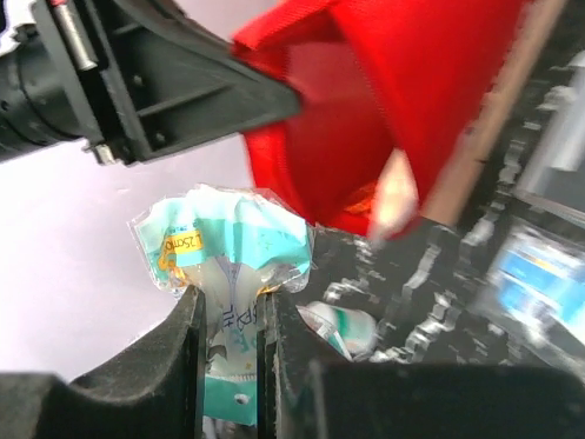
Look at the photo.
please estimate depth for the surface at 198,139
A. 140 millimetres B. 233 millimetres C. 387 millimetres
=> B. 233 millimetres
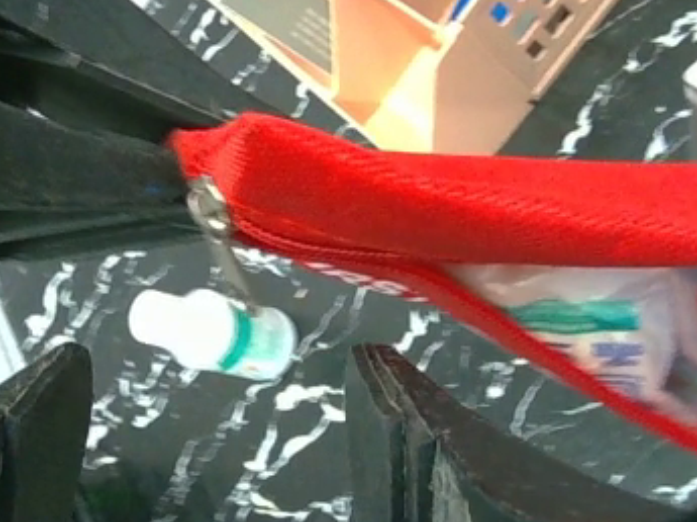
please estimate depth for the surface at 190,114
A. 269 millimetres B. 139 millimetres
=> B. 139 millimetres
